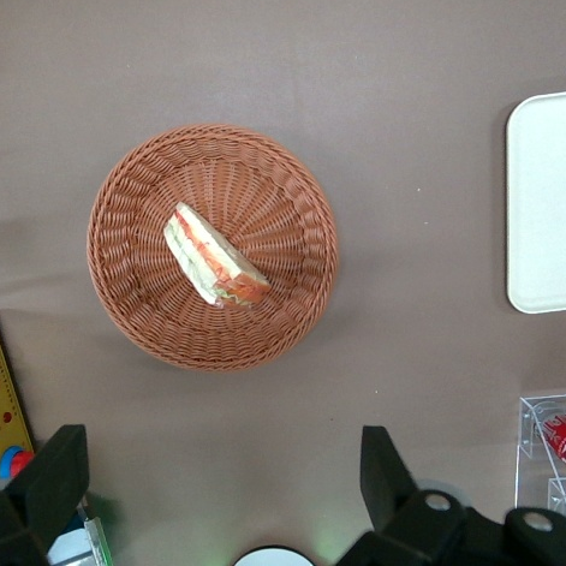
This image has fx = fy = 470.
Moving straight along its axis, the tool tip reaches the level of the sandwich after 13.2 in.
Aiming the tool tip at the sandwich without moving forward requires 1.4 in to the left and 1.0 in up.
